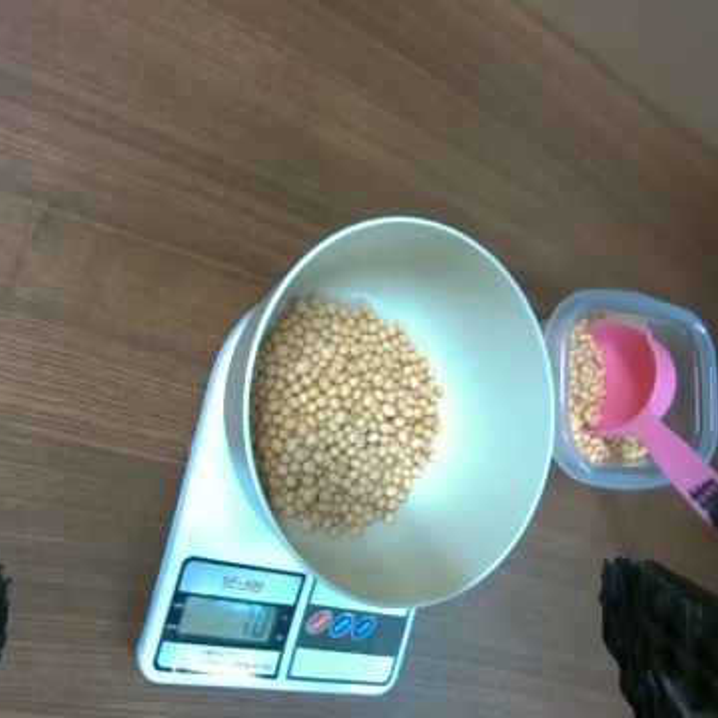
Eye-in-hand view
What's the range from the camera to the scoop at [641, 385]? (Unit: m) 0.389 m.
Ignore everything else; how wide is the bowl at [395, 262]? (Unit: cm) 16.3 cm.
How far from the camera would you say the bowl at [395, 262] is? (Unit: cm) 31.4 cm.
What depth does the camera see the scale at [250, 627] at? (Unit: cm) 32.5 cm.
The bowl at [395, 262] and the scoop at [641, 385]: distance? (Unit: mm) 185 mm.
